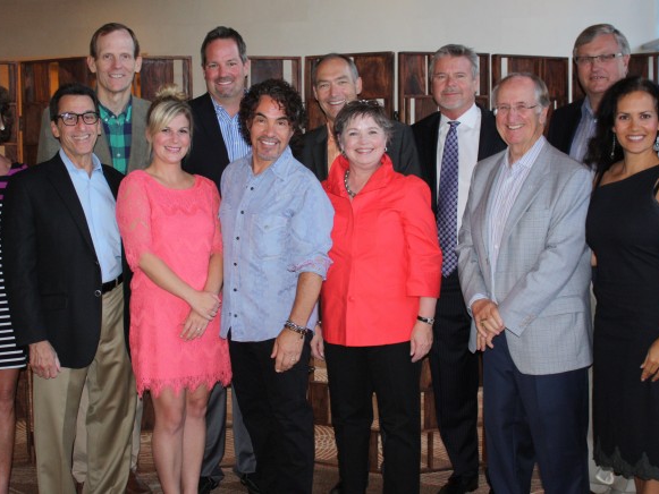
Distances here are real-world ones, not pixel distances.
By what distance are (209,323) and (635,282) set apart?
1.56 m

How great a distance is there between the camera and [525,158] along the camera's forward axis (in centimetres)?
301

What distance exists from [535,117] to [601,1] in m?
10.7

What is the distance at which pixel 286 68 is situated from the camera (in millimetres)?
11867

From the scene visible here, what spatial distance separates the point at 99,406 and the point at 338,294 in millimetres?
1089

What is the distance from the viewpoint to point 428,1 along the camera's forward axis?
1279cm

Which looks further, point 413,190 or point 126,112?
point 126,112

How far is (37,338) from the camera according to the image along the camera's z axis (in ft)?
9.65

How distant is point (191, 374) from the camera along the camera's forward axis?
10.0 ft

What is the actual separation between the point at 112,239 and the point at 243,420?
38.9 inches

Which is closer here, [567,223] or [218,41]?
[567,223]

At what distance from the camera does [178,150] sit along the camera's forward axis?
3043 mm

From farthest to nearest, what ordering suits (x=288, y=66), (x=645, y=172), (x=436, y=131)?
(x=288, y=66) → (x=436, y=131) → (x=645, y=172)

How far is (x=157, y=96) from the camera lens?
3.18m

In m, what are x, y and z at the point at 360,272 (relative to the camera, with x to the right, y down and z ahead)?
(0.11, 0.10, 3.01)

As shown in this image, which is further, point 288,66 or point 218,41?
point 288,66

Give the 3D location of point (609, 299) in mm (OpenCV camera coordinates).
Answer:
(999, 188, 2915)

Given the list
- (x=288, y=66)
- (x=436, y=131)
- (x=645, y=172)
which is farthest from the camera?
(x=288, y=66)

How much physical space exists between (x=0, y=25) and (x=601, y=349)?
14.8 m

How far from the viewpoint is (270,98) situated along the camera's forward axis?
9.82 feet

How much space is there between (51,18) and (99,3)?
1.04 metres

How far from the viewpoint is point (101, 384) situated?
3.21m

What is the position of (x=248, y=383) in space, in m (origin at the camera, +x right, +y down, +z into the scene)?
(-0.32, 0.54, 3.16)
